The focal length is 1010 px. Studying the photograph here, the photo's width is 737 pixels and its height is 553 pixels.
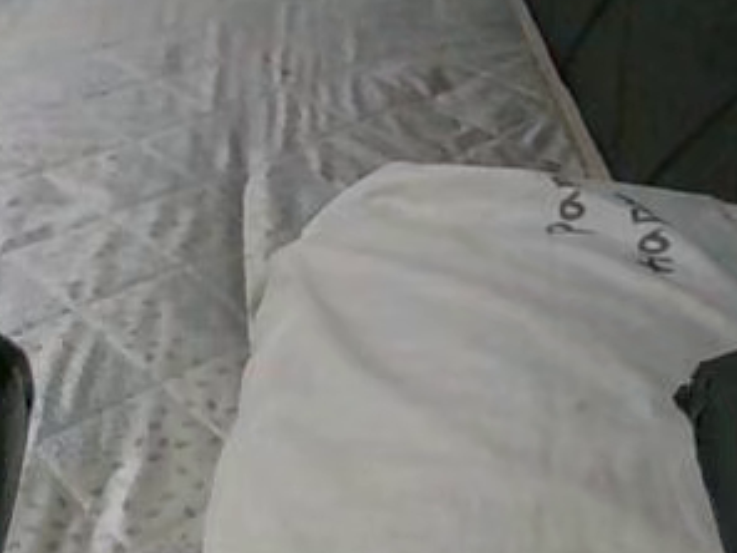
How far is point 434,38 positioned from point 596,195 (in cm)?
63.6

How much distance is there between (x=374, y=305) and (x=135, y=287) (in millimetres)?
298

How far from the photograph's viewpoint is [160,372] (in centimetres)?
68.0

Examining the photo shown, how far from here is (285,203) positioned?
0.873m

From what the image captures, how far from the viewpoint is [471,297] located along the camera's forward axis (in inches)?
19.86

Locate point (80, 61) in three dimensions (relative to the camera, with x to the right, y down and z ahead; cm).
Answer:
(-30.6, -22.9, 106.8)

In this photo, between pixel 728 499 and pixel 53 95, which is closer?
pixel 728 499

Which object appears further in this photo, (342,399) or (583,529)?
(342,399)

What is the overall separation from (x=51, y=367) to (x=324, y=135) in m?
0.403

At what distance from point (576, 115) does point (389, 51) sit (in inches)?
8.88

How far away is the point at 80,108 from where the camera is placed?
0.978 metres

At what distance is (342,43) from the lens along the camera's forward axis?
1153 mm

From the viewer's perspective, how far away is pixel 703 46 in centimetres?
78.8

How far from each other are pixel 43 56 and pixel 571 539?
88.3cm

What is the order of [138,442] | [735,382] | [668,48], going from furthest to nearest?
[668,48] → [138,442] → [735,382]

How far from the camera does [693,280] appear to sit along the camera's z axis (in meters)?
0.516

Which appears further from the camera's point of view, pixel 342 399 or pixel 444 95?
pixel 444 95

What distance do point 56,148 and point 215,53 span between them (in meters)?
0.259

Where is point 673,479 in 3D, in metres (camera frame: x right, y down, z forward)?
(0.115, 0.078, 0.393)

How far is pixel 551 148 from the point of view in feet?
3.257

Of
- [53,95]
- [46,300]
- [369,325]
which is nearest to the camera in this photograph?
[369,325]

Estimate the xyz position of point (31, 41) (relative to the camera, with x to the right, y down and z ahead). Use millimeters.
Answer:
(-371, -258, 1100)

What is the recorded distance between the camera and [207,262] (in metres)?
0.790
